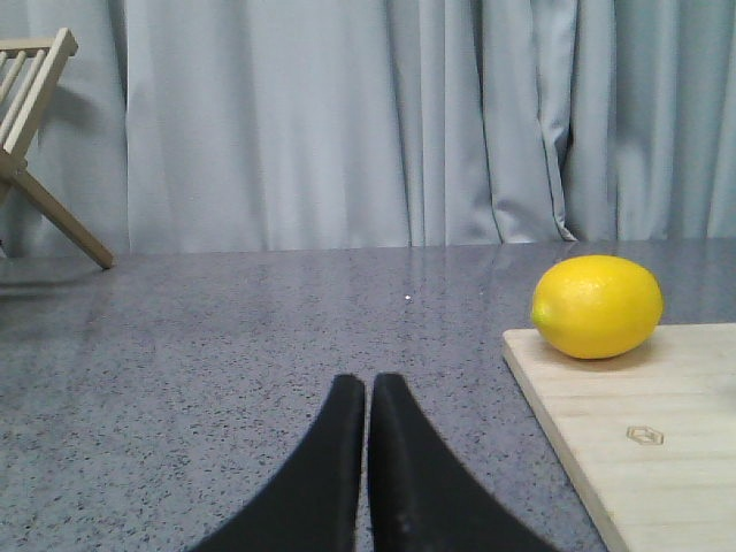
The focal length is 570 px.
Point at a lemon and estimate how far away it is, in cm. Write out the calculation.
Position in the image: (596, 304)
Endpoints: (531, 307), (662, 307)
Size in pixels = 662 - 531 = 131 px
Physical size ~ 7.8 cm
Depth = focal length * physical size / size in pixels = 570 * 7.8 / 131 = 33.9 cm
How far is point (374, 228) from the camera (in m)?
0.742
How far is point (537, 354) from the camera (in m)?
0.373
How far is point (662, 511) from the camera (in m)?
0.232
